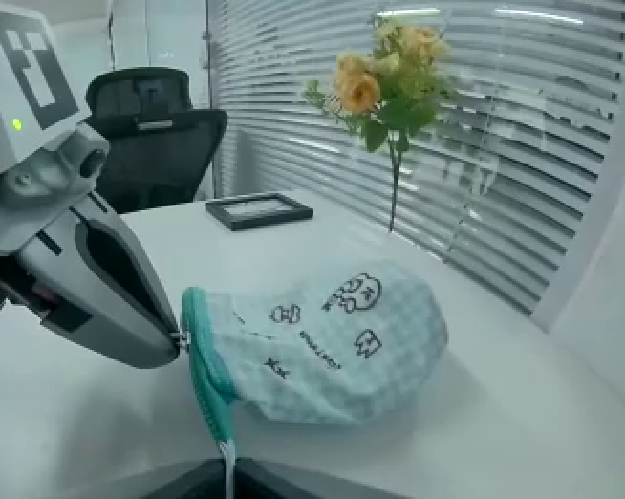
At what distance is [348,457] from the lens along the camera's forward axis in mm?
153

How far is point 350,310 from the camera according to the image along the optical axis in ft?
0.633

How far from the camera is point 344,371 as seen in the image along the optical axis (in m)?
0.162

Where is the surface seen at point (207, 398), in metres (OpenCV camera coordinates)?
(-0.050, 0.074, 0.125)

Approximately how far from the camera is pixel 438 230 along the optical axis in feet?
1.548

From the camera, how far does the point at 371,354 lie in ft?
0.559

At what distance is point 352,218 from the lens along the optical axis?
1.834 ft

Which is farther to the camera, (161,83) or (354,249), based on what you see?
(161,83)

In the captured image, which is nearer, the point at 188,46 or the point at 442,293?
the point at 442,293

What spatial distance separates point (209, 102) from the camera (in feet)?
3.299

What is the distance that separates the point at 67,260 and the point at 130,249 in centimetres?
5.7

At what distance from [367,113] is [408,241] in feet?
0.747

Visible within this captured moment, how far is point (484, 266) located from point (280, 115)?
592 mm

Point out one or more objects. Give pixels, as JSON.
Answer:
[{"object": "zipper band", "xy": [207, 371]}]

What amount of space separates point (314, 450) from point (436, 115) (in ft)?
1.534

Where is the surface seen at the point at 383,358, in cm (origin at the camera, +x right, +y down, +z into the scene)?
(4.4, 6.3, 16.8)

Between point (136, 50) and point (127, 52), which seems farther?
point (127, 52)

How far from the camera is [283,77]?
27.60 inches
